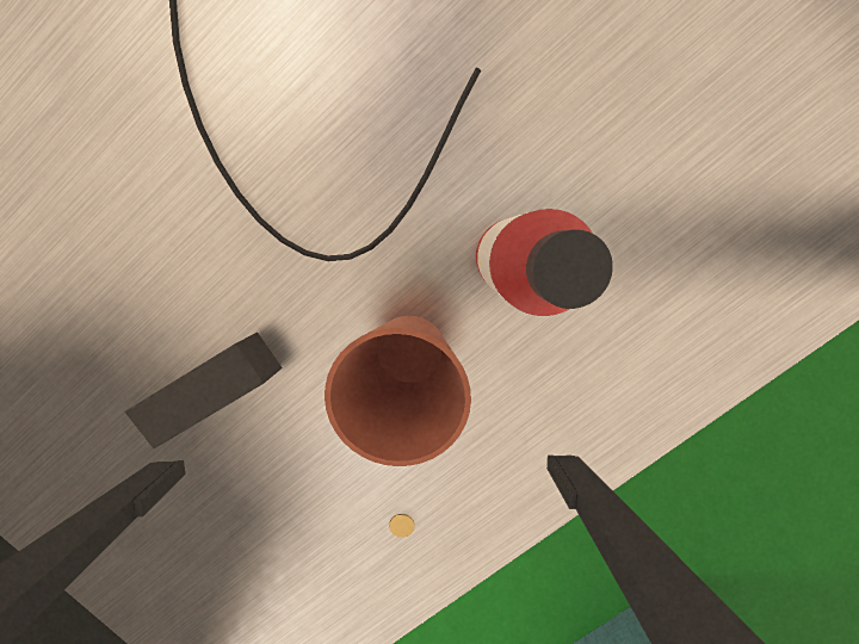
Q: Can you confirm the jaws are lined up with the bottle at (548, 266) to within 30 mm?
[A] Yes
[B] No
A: B
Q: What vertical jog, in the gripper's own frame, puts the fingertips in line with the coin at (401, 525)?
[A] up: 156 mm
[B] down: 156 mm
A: B
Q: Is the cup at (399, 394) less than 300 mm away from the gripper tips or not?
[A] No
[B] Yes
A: B
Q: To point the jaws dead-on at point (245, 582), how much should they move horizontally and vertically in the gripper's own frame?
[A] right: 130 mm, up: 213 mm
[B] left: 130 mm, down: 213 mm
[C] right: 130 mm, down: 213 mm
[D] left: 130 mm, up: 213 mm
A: B
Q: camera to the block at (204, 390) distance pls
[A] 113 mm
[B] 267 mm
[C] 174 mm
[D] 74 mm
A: B
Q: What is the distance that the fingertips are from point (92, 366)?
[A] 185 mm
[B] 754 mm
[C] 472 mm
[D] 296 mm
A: D
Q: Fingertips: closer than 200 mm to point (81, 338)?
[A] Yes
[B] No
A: B
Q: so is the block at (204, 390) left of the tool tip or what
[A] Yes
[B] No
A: A
